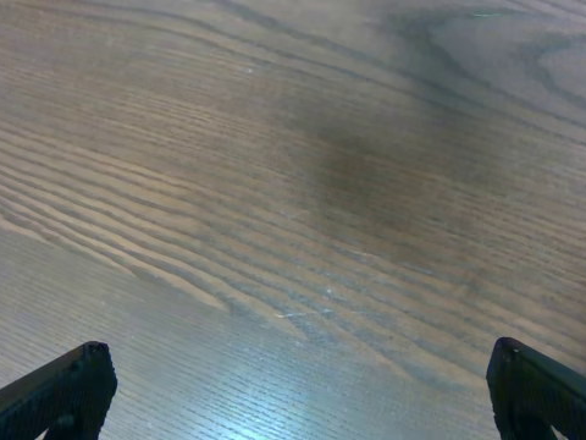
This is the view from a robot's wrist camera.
What's the difference between how far point 108,144 is and how far point 357,281 is from the camera? Tell me briefly.
Point 108,144 is 42 mm farther back.
Where along the depth axis is point 256,70, counting from the camera? Tell me briefly.
It's roughly 320 mm from the lens.
At what distance from the camera does point 529,259 appear? Tell me briefly.
Close to 269 mm.
Tell me how far into the scene point 169,180 sits, measured from the camera. Tell me briefly.
About 308 mm from the camera.
